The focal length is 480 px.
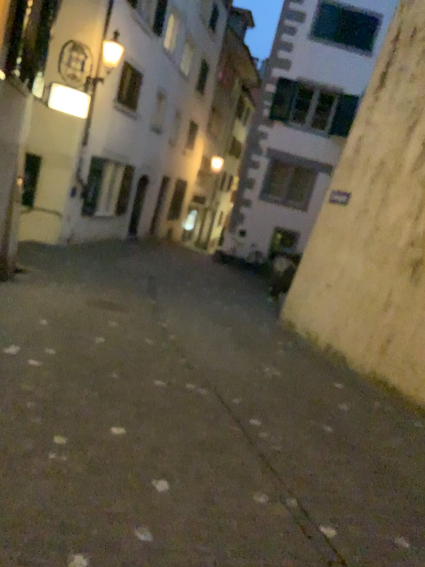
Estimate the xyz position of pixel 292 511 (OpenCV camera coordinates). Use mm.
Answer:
(452, 1315, 2686)

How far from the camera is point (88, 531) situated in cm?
208

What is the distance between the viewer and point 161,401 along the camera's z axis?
3.95 metres

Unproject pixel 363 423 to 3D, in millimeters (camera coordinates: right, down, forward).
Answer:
(1423, 1370, 4500)

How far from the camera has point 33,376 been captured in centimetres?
369

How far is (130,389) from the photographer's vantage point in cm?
402

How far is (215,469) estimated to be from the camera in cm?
296

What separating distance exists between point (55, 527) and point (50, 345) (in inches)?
107

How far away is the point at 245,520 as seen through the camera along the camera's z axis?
2482 mm

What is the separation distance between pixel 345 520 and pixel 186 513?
0.97 m

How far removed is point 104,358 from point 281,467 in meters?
2.16

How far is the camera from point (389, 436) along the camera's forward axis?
4285 mm

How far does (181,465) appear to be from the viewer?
2.90 metres

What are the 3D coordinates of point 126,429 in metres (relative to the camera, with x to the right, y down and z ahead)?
(-0.57, 1.02, 3.20)

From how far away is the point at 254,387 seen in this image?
16.3 ft
